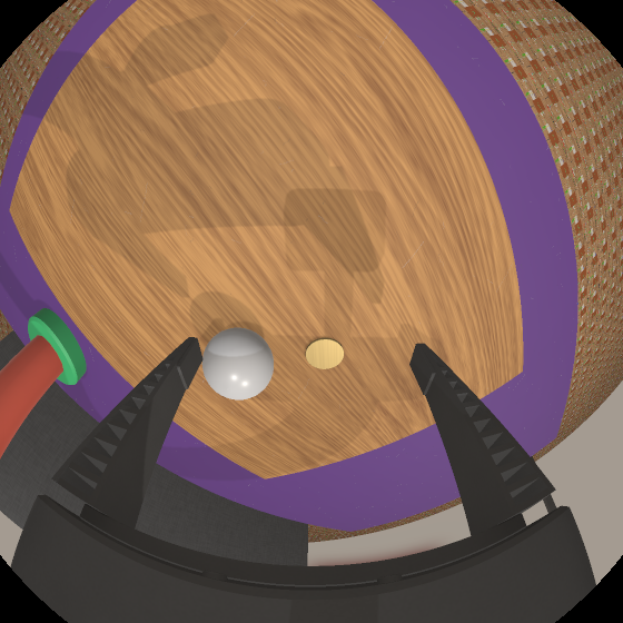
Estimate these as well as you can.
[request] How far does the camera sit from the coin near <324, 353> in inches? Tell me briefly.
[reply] 6.2 in from the camera.
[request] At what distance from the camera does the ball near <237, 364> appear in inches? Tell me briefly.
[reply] Somewhere near 4.7 in.
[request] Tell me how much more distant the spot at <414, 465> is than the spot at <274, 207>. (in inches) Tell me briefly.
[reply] My estimate is 5.4 in.
